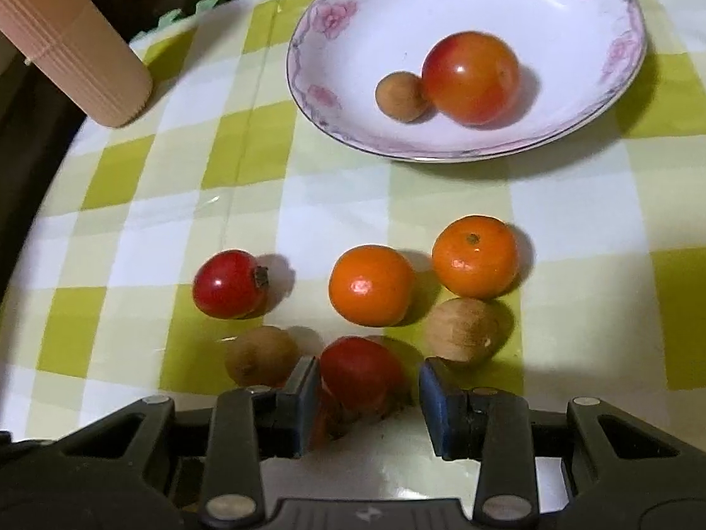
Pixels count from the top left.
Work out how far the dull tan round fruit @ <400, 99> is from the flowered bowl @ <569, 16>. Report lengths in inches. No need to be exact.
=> 4 in
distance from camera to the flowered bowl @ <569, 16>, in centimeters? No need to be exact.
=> 22 cm
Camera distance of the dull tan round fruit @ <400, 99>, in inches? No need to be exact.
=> 8 in
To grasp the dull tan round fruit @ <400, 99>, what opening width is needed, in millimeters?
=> 22 mm
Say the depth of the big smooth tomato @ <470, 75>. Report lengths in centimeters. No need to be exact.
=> 18 cm
